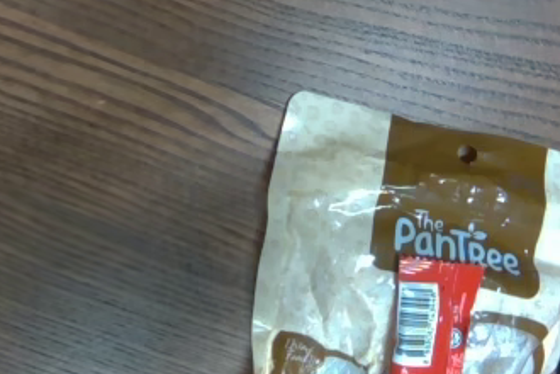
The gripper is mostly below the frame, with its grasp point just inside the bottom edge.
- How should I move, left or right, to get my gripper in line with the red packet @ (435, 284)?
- Right for the red packet @ (435, 284).
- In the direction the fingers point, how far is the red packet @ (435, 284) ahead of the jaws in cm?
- About 10.1 cm along the axis.
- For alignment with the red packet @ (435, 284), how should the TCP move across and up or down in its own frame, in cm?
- You'd move 7.1 cm to the right and 6.1 cm down.
